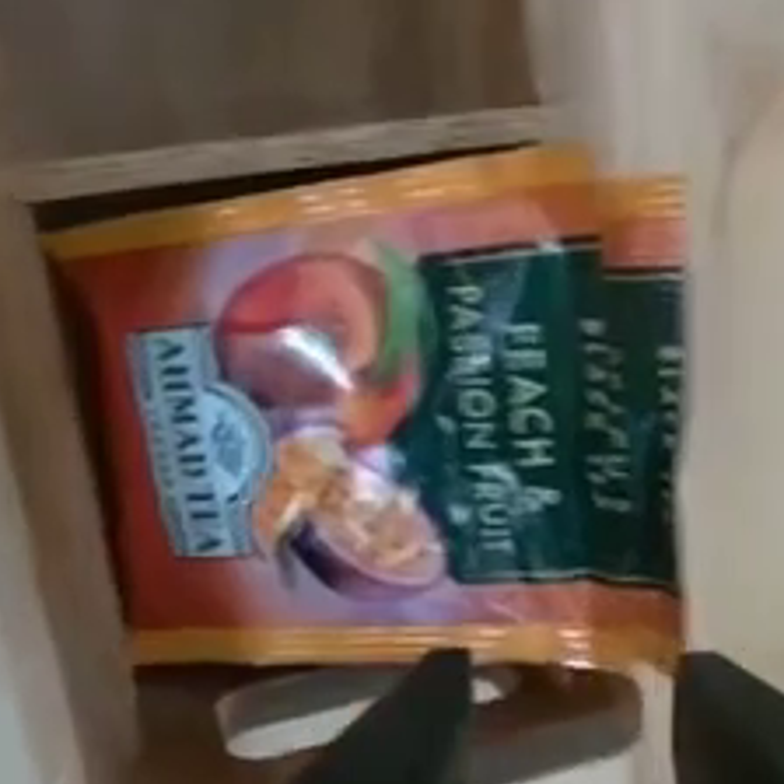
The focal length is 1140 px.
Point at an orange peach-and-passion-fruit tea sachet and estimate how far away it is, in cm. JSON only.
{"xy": [379, 344], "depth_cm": 14.0}
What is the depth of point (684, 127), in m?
0.202
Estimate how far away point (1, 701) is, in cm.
18.9
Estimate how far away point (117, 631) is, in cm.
14.7
